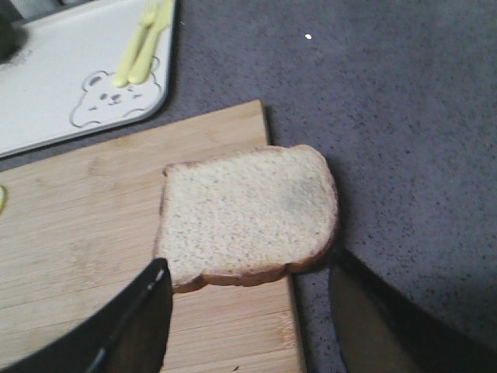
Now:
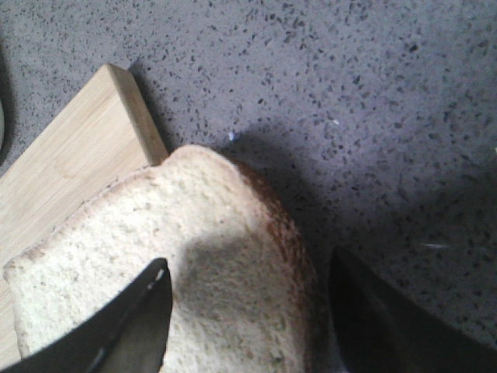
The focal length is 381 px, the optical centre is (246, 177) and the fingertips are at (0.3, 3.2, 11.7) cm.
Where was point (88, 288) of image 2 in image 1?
[222, 187]
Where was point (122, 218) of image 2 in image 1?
[256, 163]
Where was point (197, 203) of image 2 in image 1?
[300, 168]
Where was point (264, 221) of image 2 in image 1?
[331, 182]
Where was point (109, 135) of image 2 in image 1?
[248, 130]
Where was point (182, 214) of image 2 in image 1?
[290, 169]
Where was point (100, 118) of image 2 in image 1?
[246, 121]
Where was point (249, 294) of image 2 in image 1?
[313, 207]
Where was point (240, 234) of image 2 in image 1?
[317, 184]
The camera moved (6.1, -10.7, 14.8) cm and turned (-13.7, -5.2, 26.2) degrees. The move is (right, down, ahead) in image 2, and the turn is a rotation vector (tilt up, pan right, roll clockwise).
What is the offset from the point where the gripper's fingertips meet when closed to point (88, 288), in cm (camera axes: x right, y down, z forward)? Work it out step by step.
Match in image 1: (222, 187)
Lens distortion: small
With the camera's turn undone = (222, 187) rotated by (13.7, 5.2, -26.2) degrees = (242, 100)
Shift in y = 100 − 288 = -188 px
Pixels from centre = 100 − 177 = -77 px
Depth = (focal length × move down − pixels from centre × move ahead) ÷ shift = (381 × (-10.7) − (-77) × 14.8) ÷ (-188) = (-4076.7 − (-1139.6)) ÷ (-188) = -2937.1 ÷ (-188) = 15.6 cm
Right of the camera = (x − centre x) × depth ÷ focal length = (88 − 246) × 15.6 ÷ 381 = -6.5 cm
Down from the camera = (y − centre y) × depth ÷ focal length = (288 − 177) × 15.6 ÷ 381 = 4.5 cm
Offset = (right, down, depth) − fingertips = (-6.5, 4.5, 15.6) − (0.3, 3.2, 11.7) = (-6.8, 1.3, 3.9) cm
Is that point where the fingertips would close? no
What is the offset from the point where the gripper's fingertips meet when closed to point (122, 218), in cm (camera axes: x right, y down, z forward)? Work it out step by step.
Match in image 1: (256, 163)
Lens distortion: small
With the camera's turn undone = (256, 163) rotated by (13.7, 5.2, -26.2) degrees = (262, 61)
Shift in y = 61 − 218 = -157 px
Pixels from centre = 61 − 177 = -116 px
Depth = (focal length × move down − pixels from centre × move ahead) ÷ shift = (381 × (-10.7) − (-116) × 14.8) ÷ (-157) = (-4076.7 − (-1716.8)) ÷ (-157) = -2359.9 ÷ (-157) = 15.0 cm
Right of the camera = (x − centre x) × depth ÷ focal length = (122 − 246) × 15.0 ÷ 381 = -4.9 cm
Down from the camera = (y − centre y) × depth ÷ focal length = (218 − 177) × 15.0 ÷ 381 = 1.6 cm
Offset = (right, down, depth) − fingertips = (-4.9, 1.6, 15.0) − (0.3, 3.2, 11.7) = (-5.2, -1.6, 3.3) cm
Is that point where the fingertips would close? no
